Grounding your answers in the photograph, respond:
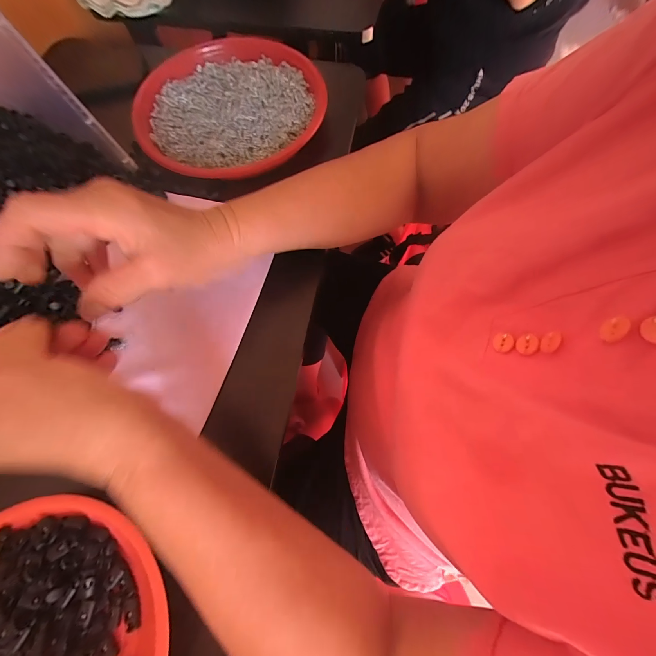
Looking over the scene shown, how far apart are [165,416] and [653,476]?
231 mm

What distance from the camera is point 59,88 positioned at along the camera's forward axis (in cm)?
27.2

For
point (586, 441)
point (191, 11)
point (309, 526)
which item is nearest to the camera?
point (586, 441)

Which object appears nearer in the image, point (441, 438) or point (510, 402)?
point (510, 402)

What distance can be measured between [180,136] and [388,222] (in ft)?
0.93

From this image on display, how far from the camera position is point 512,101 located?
21.2cm

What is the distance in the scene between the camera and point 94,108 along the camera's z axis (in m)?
0.41

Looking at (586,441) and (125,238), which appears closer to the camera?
(586,441)

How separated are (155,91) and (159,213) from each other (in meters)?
0.32

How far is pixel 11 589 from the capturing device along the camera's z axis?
21.7 centimetres

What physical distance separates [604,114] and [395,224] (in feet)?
0.57

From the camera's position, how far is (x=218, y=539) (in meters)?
0.17

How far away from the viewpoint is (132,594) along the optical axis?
227mm

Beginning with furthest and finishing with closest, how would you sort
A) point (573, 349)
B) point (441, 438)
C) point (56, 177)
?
point (56, 177)
point (441, 438)
point (573, 349)

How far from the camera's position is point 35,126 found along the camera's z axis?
31.2 centimetres

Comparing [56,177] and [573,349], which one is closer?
[573,349]

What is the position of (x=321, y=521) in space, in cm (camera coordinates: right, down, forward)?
(-0.8, 26.1, 40.1)

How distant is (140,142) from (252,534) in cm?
42.3

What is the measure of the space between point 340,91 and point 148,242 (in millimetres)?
441

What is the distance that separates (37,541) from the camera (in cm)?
22.5

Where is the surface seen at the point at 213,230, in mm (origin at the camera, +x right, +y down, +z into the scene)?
(-89, -76, 231)

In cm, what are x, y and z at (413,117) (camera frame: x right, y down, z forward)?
(19.5, -48.0, 67.9)

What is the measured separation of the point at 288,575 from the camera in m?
0.17
